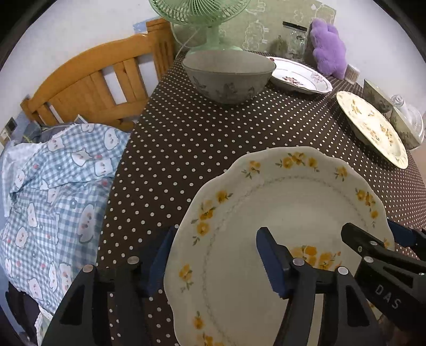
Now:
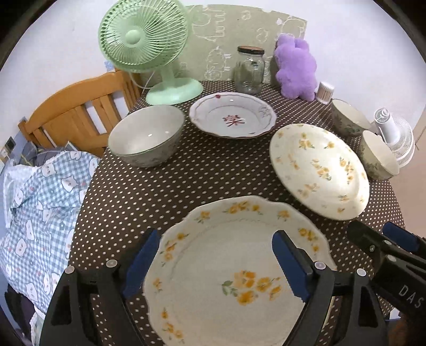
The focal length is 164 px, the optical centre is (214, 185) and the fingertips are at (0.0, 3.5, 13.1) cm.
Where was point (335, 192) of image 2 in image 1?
[384, 150]
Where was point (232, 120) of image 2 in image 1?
[292, 80]
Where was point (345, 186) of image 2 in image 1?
[389, 147]
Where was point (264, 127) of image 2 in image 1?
[322, 90]
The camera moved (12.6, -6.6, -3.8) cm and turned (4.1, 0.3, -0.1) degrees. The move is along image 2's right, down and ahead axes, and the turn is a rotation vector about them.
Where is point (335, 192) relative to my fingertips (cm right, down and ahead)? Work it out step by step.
Same point in image 1: (384, 150)
Lens distortion: too large to triangulate
Estimated depth ≈ 22.1 cm
Right of the camera ≈ 20.5 cm
Down from the camera ≈ 1.2 cm
Offset = (right, down, depth) − fingertips = (20.5, 1.2, 22.1) − (0.0, 3.5, 13.1) = (20.5, -2.3, 9.0) cm
Is that point where the fingertips would close? no
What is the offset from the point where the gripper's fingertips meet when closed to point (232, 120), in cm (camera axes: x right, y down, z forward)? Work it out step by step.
Same point in image 1: (292, 80)
Lens distortion: too large to triangulate
Estimated depth ≈ 32.3 cm
Right of the camera ≈ 3.8 cm
Down from the camera ≈ -13.6 cm
Offset = (right, down, depth) − fingertips = (3.8, -13.6, 32.3) − (0.0, 3.5, 13.1) = (3.8, -17.1, 19.2) cm
Is that point where the fingertips would close? no
